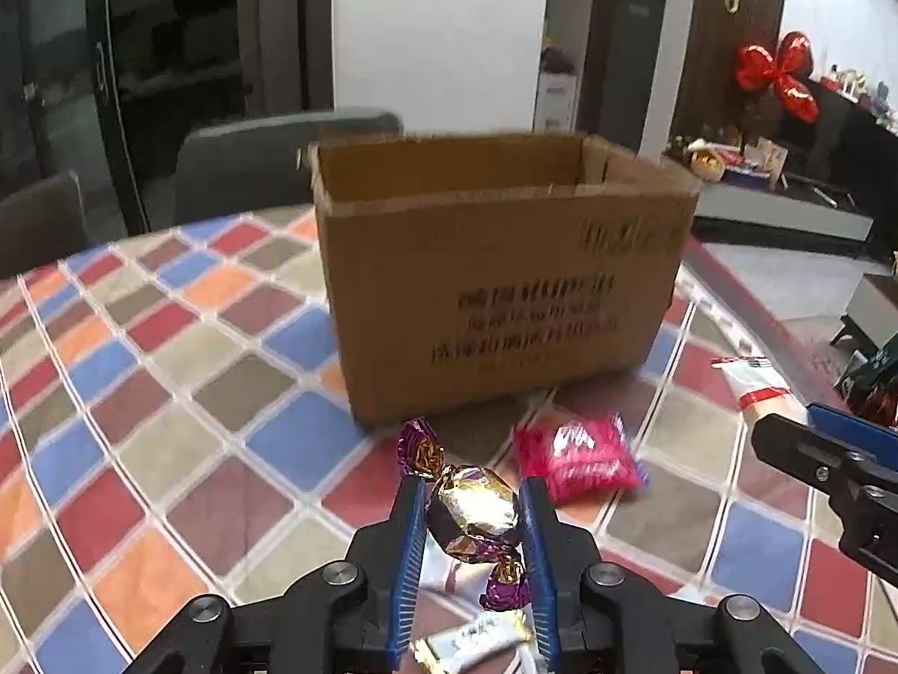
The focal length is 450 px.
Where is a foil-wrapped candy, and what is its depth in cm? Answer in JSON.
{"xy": [475, 517], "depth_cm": 11.0}
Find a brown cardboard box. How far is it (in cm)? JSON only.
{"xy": [483, 267], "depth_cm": 23.1}
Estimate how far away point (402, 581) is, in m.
0.081
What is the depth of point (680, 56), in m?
1.751
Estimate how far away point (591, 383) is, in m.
0.334
